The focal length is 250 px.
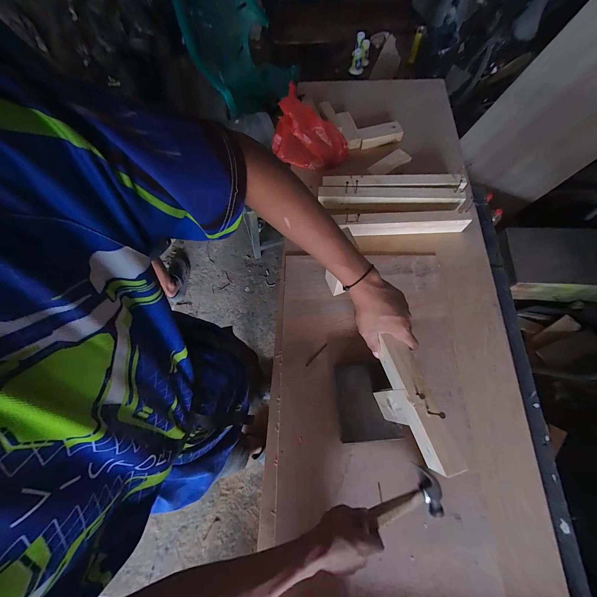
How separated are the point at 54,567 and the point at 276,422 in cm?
43.7

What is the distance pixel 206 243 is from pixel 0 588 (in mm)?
1766

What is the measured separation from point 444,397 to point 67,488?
2.187ft

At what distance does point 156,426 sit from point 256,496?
122.4cm

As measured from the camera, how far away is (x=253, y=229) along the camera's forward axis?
142.1 cm

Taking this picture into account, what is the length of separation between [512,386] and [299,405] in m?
0.51

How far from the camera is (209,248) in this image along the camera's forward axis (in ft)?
5.83

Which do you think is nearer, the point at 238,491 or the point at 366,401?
the point at 366,401

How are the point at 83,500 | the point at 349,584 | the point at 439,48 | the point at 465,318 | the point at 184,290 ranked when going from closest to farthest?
the point at 83,500
the point at 349,584
the point at 465,318
the point at 439,48
the point at 184,290

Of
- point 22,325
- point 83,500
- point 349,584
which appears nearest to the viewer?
point 22,325

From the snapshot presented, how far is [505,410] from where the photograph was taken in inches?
23.06

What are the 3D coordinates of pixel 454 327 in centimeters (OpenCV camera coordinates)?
(40.6, 7.5, 66.2)

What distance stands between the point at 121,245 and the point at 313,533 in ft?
1.56

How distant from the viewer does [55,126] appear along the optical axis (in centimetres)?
16.3

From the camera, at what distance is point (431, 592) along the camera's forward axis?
483 millimetres

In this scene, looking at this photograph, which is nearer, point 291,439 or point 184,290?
point 291,439

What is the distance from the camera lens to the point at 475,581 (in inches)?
19.14

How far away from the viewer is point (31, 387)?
0.16 m

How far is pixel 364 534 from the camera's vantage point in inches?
16.33

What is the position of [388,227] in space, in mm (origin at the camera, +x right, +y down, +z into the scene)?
(263, -208, 741)

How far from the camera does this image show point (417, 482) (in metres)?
0.52

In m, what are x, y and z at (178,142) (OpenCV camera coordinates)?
(-0.115, -0.149, 0.243)

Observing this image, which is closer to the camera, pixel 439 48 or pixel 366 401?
pixel 366 401
